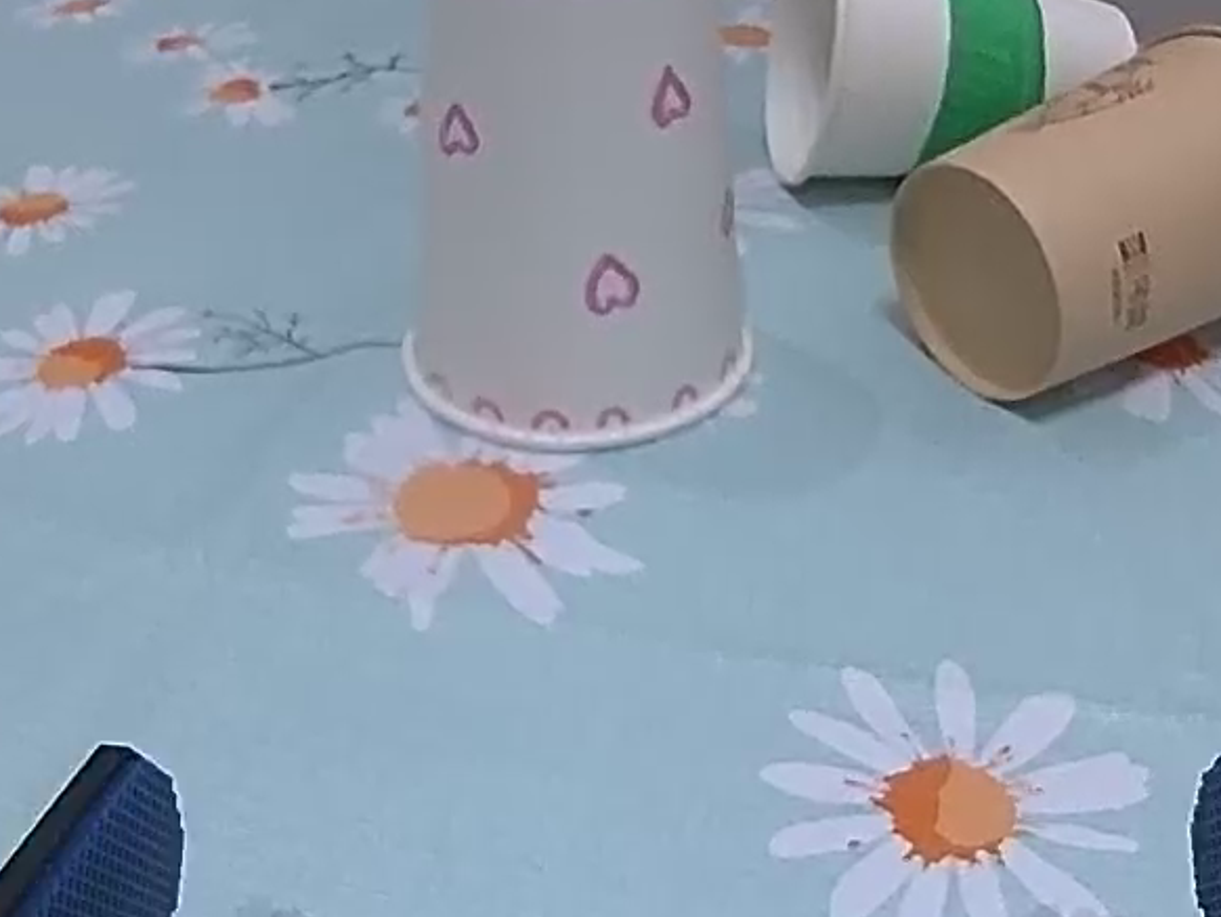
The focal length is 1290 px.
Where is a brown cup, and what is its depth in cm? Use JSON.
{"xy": [1157, 202], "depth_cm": 24.2}
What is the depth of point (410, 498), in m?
0.233
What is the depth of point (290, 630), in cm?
20.2
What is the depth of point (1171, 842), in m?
0.167
